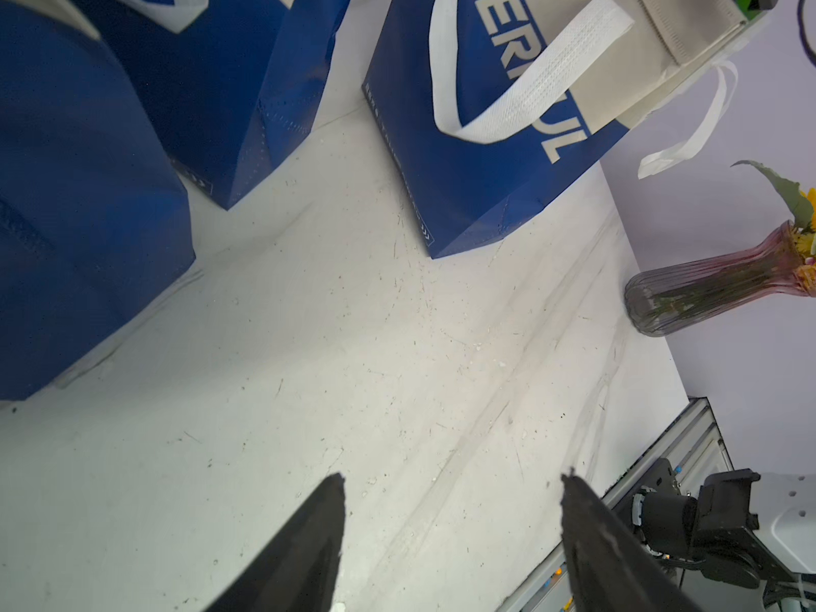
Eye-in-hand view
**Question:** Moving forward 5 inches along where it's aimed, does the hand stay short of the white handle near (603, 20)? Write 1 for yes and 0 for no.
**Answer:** 1

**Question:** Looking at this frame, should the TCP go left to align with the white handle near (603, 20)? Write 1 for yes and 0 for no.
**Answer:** 0

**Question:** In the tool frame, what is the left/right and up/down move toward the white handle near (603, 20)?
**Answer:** right 3.4 inches / up 5.3 inches

